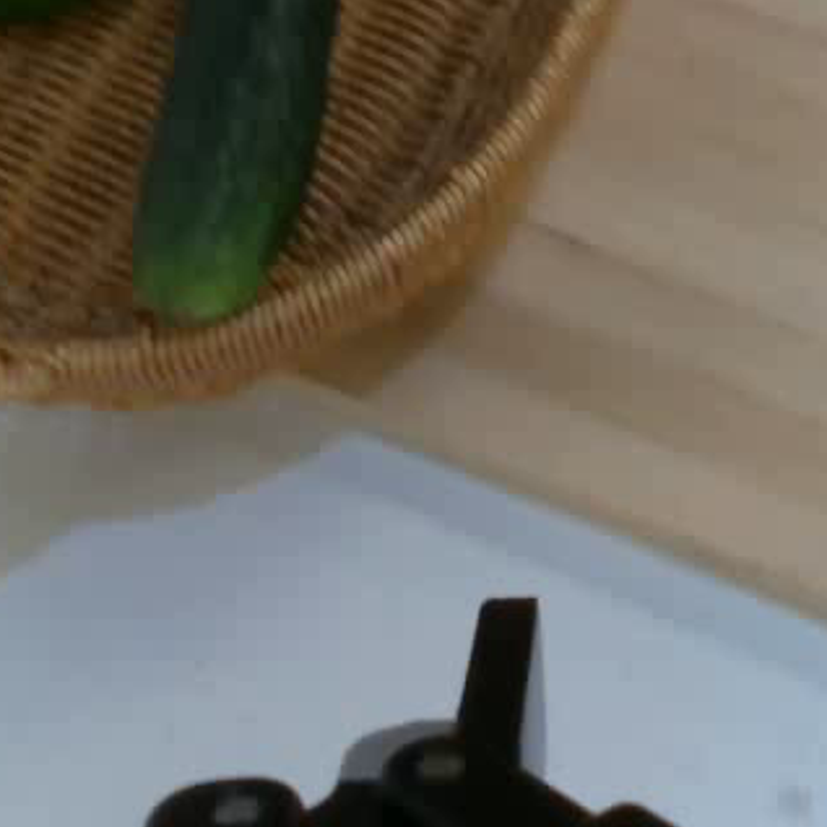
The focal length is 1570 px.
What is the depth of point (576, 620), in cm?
41.9
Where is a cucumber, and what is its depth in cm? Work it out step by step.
Position in the image: (245, 89)
Endpoints: (186, 20), (332, 48)
Apparent span = √((332 − 186)² + (48 − 20)²) = 149 px
Actual span ≈ 3.6 cm
Depth = focal length × actual span ÷ apparent span = 1570 × 3.6 ÷ 149 = 37.9 cm
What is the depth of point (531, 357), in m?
0.45
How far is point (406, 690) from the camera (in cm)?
41.7
